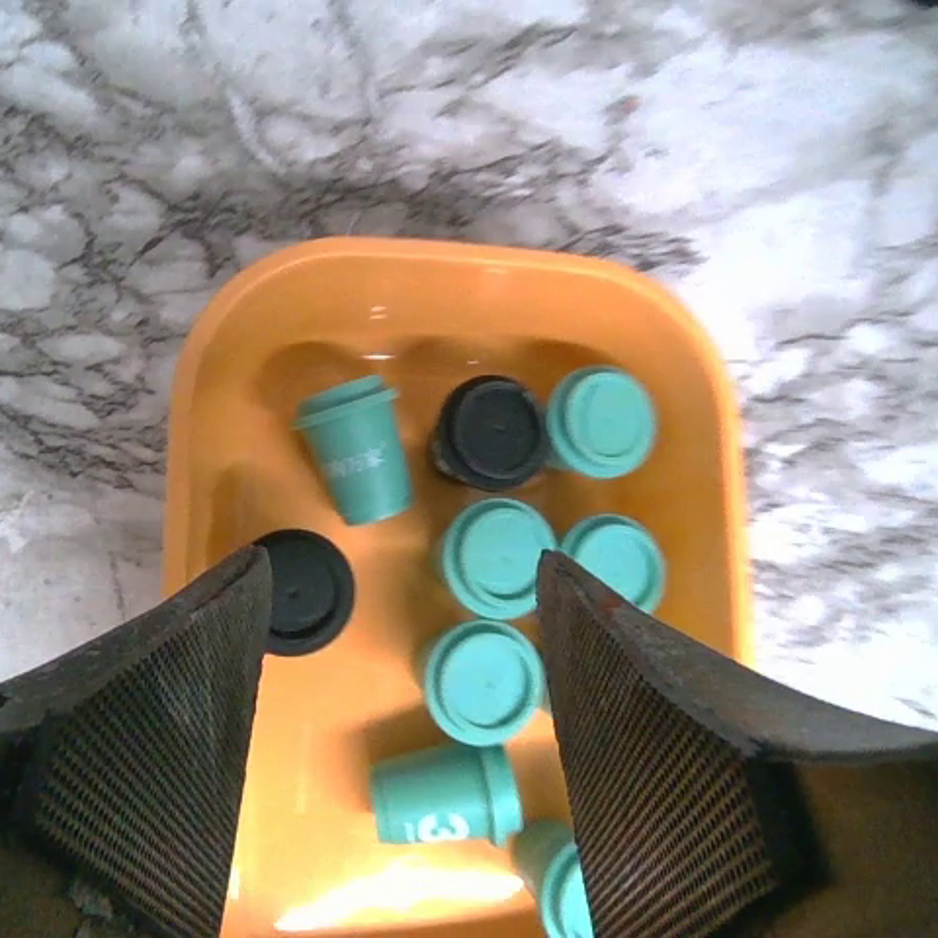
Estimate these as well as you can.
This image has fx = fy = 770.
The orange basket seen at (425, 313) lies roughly 4.5 inches from the fingertips.
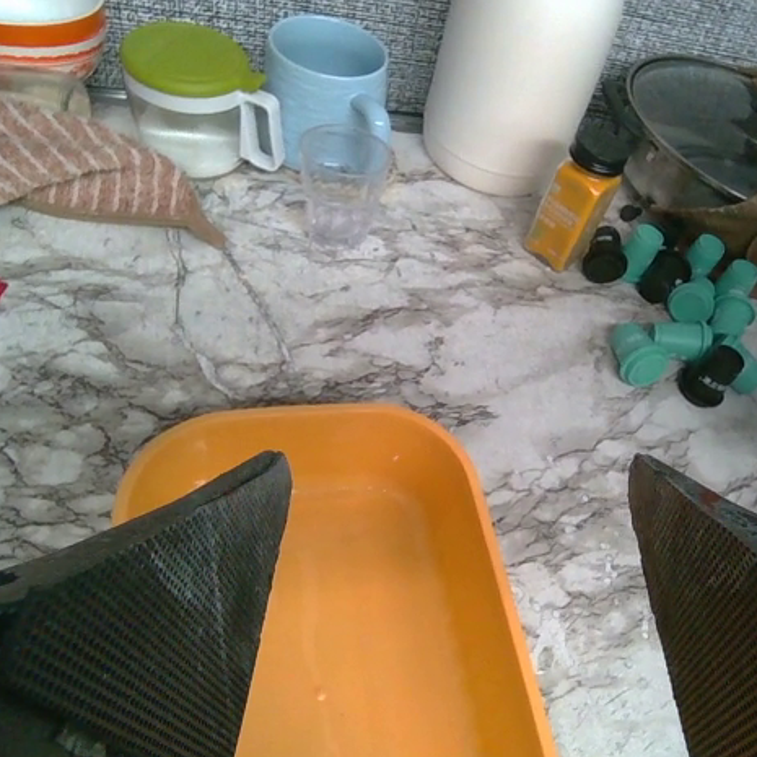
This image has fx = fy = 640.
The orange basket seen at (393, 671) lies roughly 8.1 inches from the fingertips.
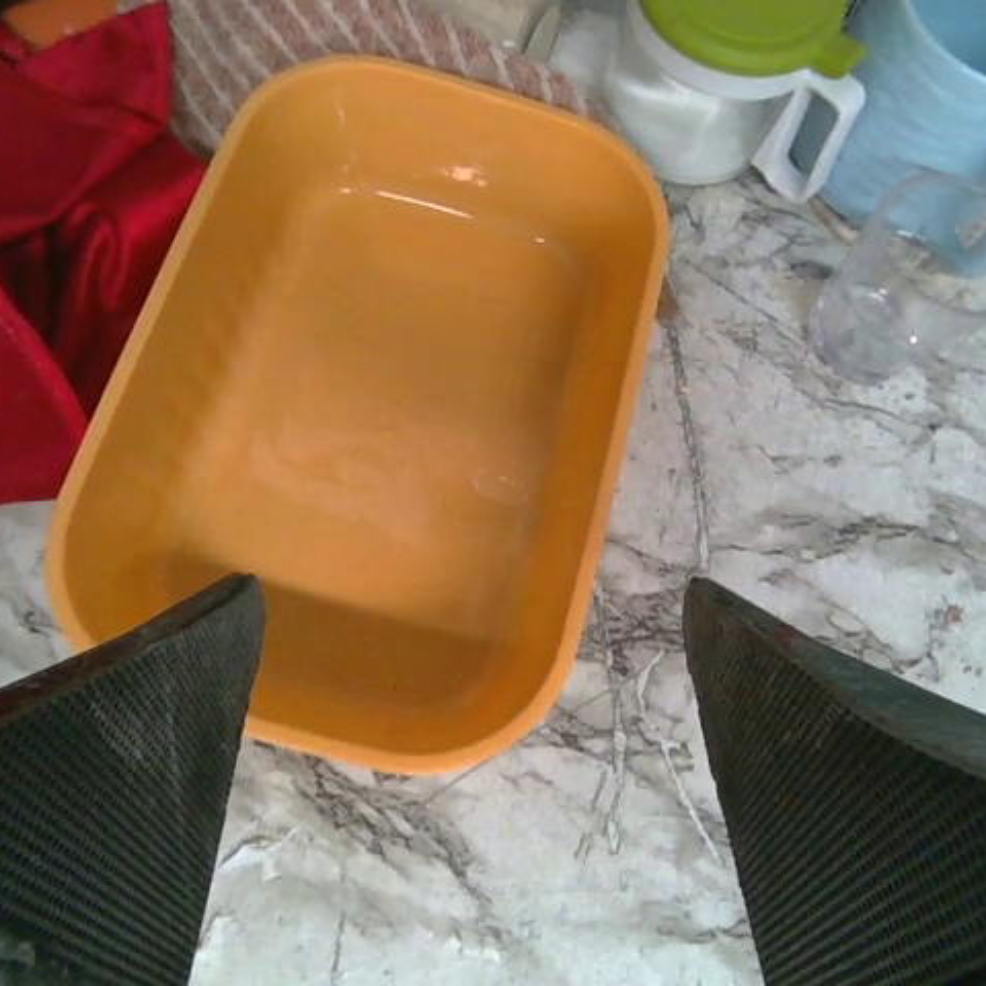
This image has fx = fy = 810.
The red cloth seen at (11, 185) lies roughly 11.3 inches from the fingertips.
